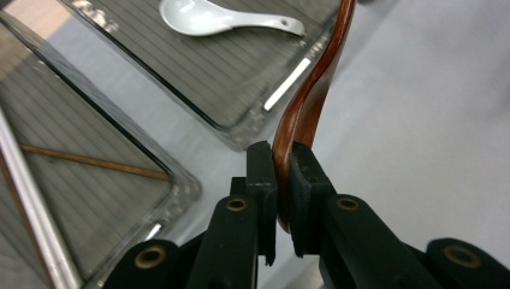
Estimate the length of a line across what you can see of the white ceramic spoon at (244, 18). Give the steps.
Physical size ~ 12.0 cm
Edge pixels: (161, 18), (291, 18)
Size in the image = 291 - 161 = 130 px
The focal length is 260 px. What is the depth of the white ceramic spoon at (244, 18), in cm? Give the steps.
Distance from the camera = focal length * physical size / size in the image = 260 * 12.0 / 130 = 24.0 cm
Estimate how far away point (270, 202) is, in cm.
7.7
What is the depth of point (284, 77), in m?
0.25
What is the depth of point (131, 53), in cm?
26.2
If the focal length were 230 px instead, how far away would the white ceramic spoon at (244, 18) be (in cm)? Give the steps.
Distance from the camera = focal length * physical size / size in the image = 230 * 12.0 / 130 = 21.2 cm
